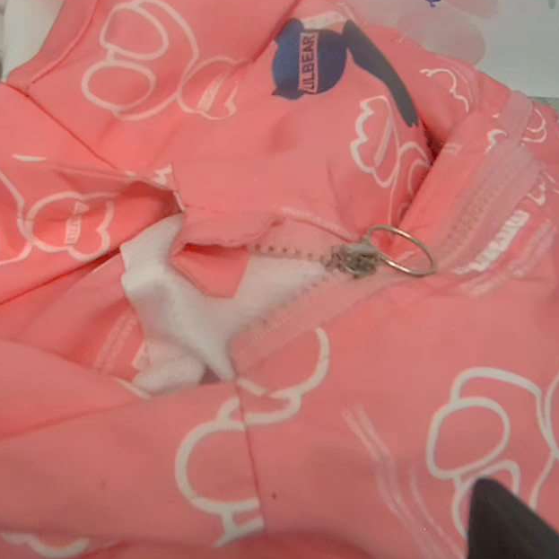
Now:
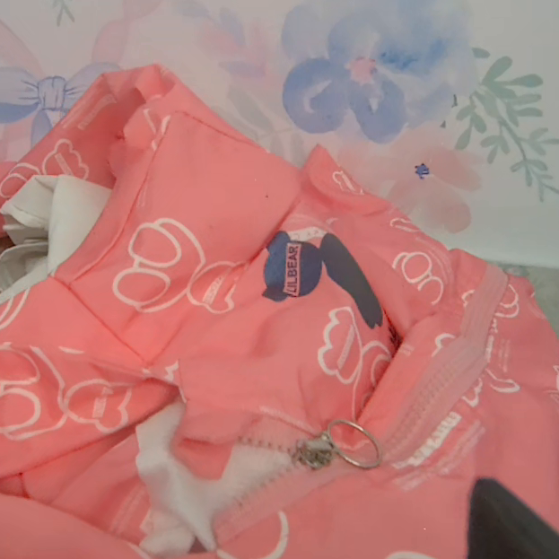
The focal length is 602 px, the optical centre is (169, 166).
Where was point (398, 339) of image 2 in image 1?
[438, 143]
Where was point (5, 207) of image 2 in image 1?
out of view
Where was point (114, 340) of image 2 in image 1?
[87, 154]
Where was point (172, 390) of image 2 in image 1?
[166, 200]
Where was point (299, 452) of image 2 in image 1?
[336, 258]
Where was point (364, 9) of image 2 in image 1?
out of view
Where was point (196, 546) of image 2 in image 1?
[209, 377]
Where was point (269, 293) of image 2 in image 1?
[281, 92]
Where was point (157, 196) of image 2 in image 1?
out of view
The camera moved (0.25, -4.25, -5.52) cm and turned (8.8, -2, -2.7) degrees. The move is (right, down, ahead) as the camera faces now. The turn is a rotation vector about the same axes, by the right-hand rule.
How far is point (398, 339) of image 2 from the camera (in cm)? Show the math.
Same point in image 1: (438, 143)
Lens distortion: small, but non-square pixels can throw off triangulation
Depth ≈ 28.3 cm
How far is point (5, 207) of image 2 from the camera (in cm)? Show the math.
Same point in image 1: out of view, so can't triangulate
Depth ≈ 39.3 cm
